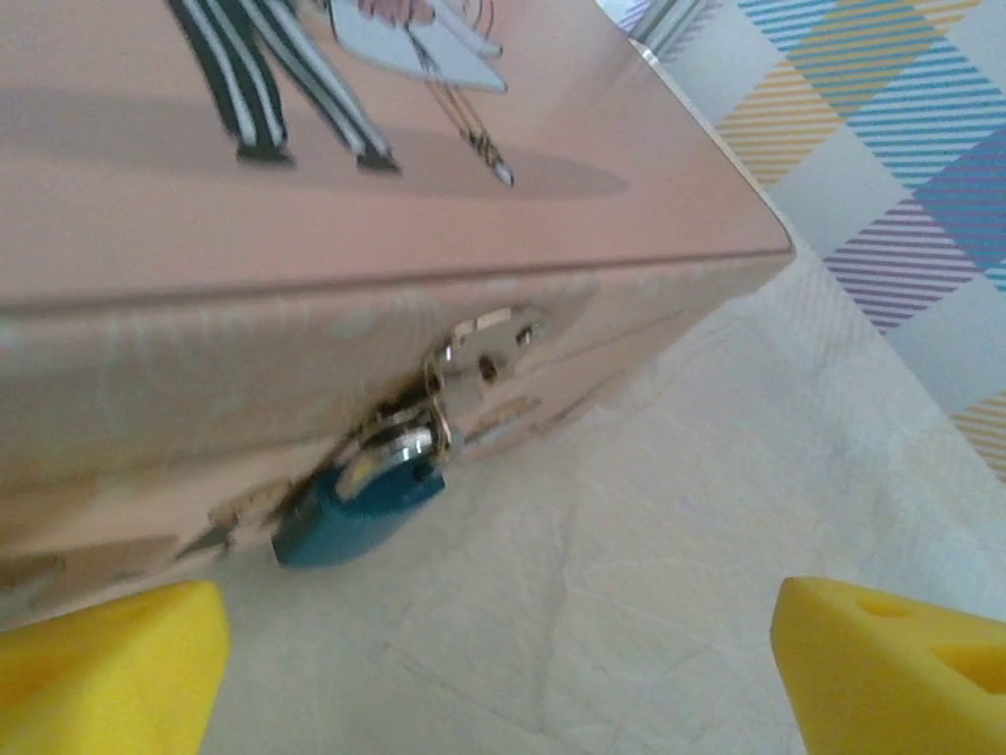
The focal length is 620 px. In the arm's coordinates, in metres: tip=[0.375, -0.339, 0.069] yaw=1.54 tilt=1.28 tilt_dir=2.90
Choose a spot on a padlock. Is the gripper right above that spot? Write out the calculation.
Padlock: at (359, 499)
Spot straight below the gripper: (362, 696)
Error right in the image ≈ -0.021 m
Error up in the image ≈ 0.017 m
Image right, in the arm's axes = (cos(yaw), sin(yaw)) = (cos(1.54), sin(1.54)) = (0.031, 1.000)
Image up, in the arm's axes = (-sin(yaw), cos(yaw)) = (-1.000, 0.031)
Move = error right · image right + error up · image up = -0.021 · (0.031, 1.000) + 0.017 · (-1.000, 0.031) = (-0.018, -0.020) m
Goal = tip + move = (0.375, -0.339) + (-0.018, -0.020) = (0.357, -0.359) m
Distance to move = √((-0.018)² + (-0.020)²) = 0.027 m
Lined up (within 0.02 m)? 0.027 ≥ 0.02, so no
